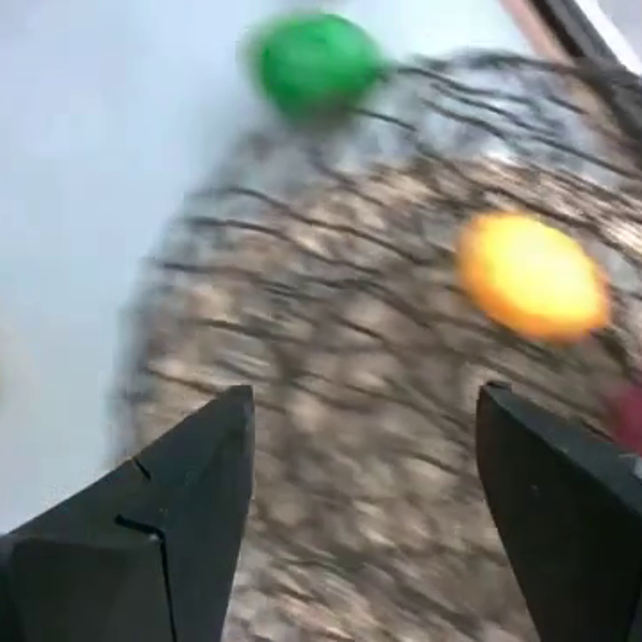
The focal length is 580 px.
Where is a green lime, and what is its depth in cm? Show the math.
Position in the image: (316, 56)
Edge pixels: (255, 77), (377, 47)
Size in pixels = √((377 − 255)² + (77 − 47)²) = 126 px
Physical size ≈ 7.6 cm
Depth = focal length × physical size / size in pixels = 580 × 7.6 / 126 = 35.0 cm
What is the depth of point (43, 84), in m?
0.417
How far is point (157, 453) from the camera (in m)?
0.076
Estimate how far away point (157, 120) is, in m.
0.404
